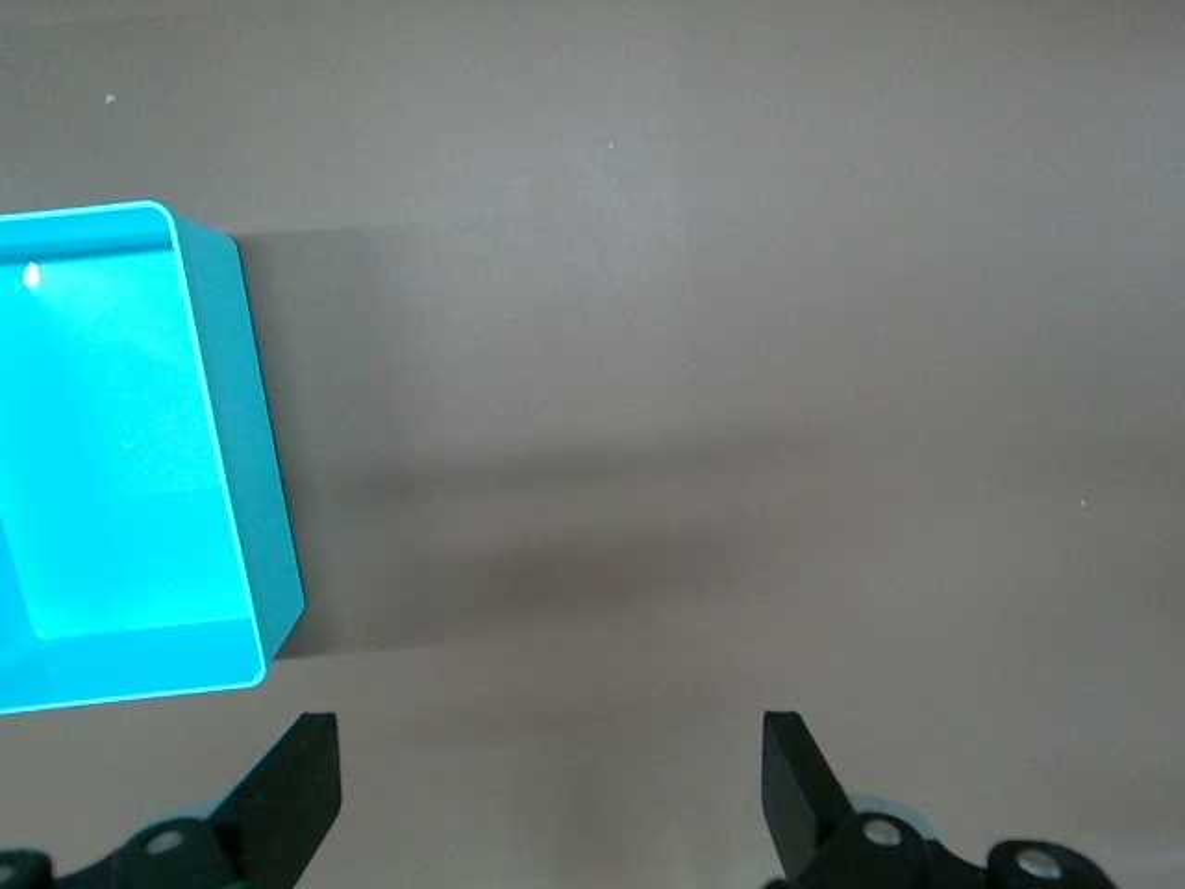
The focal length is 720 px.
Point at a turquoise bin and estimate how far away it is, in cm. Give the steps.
Position in the image: (260, 536)
Edges: (152, 202), (152, 697)
Apparent size = 697 - 202 = 495 px
Actual size ≈ 33.6 cm
Distance from the camera = focal length * actual size / apparent size = 720 * 33.6 / 495 = 48.9 cm
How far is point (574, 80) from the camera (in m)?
0.507
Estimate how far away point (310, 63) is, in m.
0.500
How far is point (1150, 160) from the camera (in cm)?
53.0
